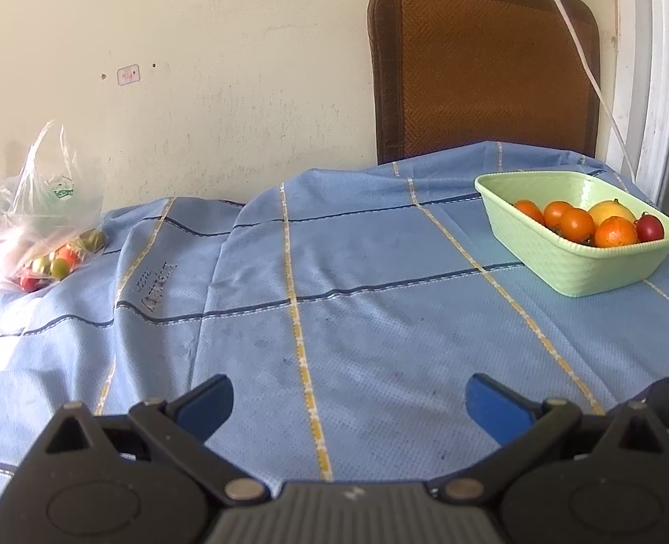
> Answer this for the image: the woven-textured plastic basket @ (589, 268) closer to the camera than the point at (50, 294)? Reply YES or NO.
YES
> Report the point-to-point distance between the tablecloth @ (370, 298) and the woven-textured plastic basket @ (589, 268). Report lengths in cm.
16
> What's the distance from my viewpoint to the tablecloth @ (370, 298)? Report lengths in cm.
27
